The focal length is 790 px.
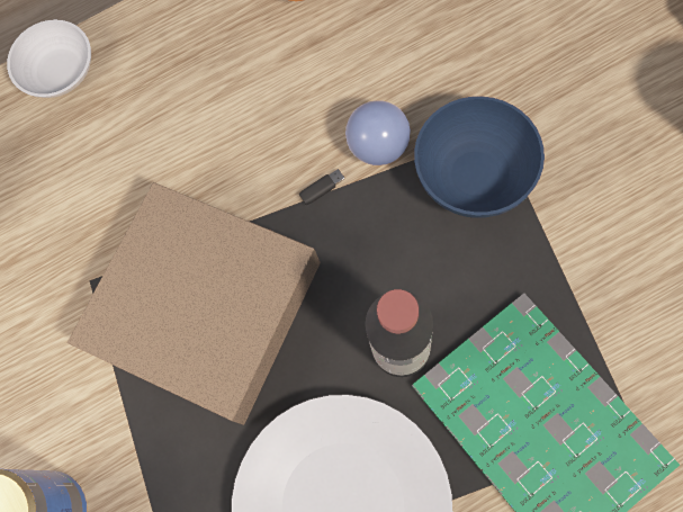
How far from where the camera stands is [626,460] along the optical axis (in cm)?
68.3

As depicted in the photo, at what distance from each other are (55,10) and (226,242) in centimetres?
146.9

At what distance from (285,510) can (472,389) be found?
0.198 metres

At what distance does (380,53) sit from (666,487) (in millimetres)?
496

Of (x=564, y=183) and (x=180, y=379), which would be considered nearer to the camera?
(x=180, y=379)

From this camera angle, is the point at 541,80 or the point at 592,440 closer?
the point at 592,440

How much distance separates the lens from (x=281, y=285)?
0.711 metres

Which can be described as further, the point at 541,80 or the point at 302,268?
the point at 541,80

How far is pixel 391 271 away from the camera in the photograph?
758 millimetres

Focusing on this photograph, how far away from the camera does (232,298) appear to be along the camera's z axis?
71.1cm

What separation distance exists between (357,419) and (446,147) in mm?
276

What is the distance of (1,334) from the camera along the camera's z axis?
0.775 metres

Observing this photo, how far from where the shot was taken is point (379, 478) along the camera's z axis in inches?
27.64

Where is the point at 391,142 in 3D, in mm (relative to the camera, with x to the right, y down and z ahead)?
(46, -106, 739)

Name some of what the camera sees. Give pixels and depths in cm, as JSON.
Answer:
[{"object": "bowl", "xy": [50, 59], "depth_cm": 85.2}, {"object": "ball", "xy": [377, 133], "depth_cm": 73.4}, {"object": "box", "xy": [197, 302], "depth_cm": 71.3}, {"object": "bottle", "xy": [400, 332], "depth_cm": 57.8}]

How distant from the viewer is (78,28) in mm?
832

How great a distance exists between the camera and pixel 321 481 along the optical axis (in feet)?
2.316

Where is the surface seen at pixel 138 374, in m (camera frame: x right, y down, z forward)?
(-0.179, 0.104, 0.700)
